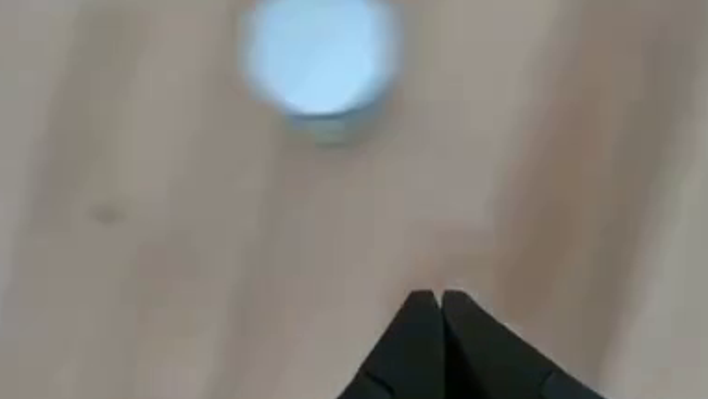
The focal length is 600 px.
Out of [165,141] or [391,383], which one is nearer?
[391,383]

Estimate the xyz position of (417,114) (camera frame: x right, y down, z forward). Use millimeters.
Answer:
(40, -53, 374)

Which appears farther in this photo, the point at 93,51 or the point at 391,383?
the point at 93,51

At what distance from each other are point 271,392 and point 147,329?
3.41 inches

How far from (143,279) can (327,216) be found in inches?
4.75

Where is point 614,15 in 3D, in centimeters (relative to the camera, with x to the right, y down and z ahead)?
(16.3, -11.5, 37.3)

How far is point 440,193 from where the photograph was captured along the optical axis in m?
0.371

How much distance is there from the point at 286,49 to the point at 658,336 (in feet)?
0.919

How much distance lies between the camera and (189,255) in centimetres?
37.4

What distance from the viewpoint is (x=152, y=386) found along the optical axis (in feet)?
1.215

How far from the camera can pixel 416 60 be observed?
1.233 ft

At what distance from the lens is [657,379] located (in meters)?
0.360

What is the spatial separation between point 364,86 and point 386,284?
0.450 ft

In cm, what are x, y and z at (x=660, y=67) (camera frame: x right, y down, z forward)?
(19.2, -8.2, 37.0)

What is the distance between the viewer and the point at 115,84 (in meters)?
0.381

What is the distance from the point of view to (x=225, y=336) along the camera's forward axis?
0.370m

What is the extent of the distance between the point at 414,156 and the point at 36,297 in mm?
252

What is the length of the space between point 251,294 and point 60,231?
0.126m

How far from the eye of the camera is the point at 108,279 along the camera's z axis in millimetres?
375

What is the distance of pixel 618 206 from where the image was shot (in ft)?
1.203
